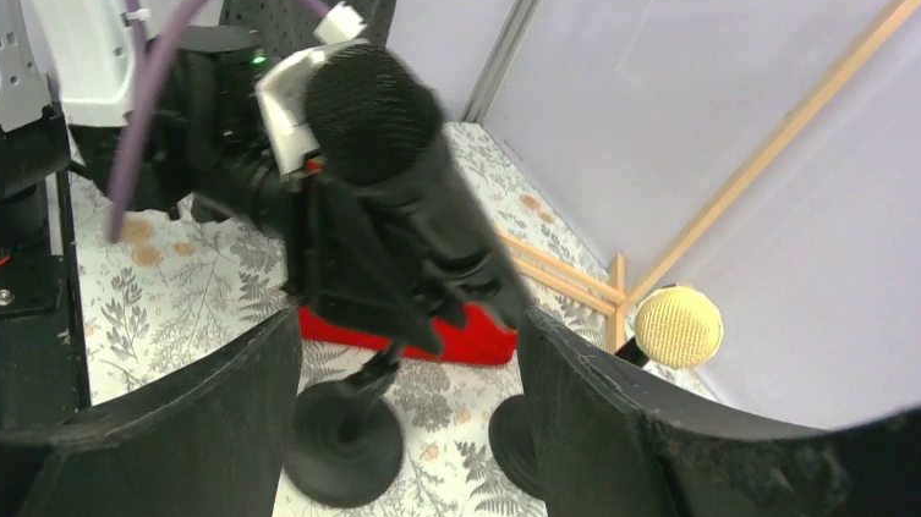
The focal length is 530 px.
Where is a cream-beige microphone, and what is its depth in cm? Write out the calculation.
Position in the image: (678, 323)
Edge pixels: (661, 363), (696, 291)
Size in pixels = √((696 − 661)² + (363 − 291)²) = 80 px
True size ≈ 4.8 cm
Depth = focal length × true size ÷ size in pixels = 530 × 4.8 ÷ 80 = 31.8 cm
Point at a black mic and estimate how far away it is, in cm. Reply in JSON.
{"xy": [372, 109], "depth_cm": 18.5}
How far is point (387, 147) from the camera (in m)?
0.19
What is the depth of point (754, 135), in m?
0.66
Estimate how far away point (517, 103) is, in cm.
98.3
